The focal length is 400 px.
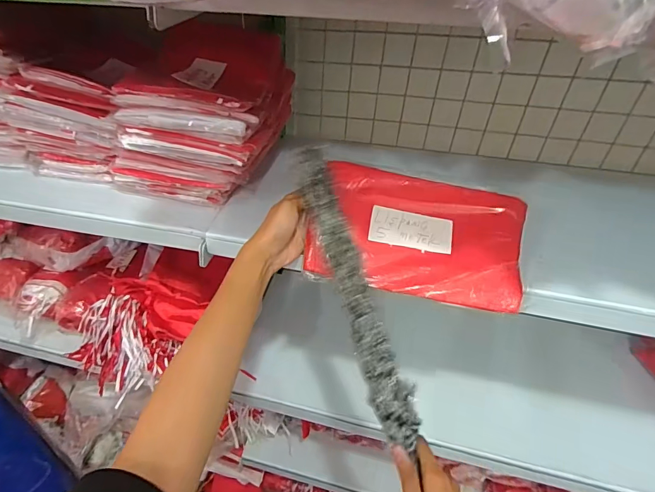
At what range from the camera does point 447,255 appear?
502mm

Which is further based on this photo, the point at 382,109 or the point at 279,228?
the point at 382,109

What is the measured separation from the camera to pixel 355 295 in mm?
451

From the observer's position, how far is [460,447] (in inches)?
33.16

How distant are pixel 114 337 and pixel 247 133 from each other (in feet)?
1.59

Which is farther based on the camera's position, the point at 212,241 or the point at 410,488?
the point at 212,241

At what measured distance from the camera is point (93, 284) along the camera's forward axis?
797 millimetres

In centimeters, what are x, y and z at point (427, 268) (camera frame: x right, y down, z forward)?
(11.7, 2.7, 49.4)

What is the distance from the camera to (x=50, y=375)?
3.880 feet

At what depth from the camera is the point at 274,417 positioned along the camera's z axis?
0.95 metres

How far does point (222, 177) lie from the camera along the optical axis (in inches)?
21.19

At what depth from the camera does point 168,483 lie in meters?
0.31

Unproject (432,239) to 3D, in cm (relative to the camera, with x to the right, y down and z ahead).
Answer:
(12.6, -0.8, 50.8)

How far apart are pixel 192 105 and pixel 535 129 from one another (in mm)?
583

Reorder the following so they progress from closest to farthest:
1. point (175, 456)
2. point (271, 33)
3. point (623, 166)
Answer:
point (175, 456), point (271, 33), point (623, 166)

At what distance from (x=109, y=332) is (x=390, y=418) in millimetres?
565

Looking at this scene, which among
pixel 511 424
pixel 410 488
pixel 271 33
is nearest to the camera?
pixel 410 488

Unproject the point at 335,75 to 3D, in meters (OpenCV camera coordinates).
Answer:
(0.013, -0.310, 0.737)

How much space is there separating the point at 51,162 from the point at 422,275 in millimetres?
595

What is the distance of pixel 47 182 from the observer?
2.065 ft

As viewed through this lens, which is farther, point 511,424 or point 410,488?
point 511,424

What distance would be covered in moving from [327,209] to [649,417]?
73.2cm

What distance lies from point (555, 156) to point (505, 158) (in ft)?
0.26
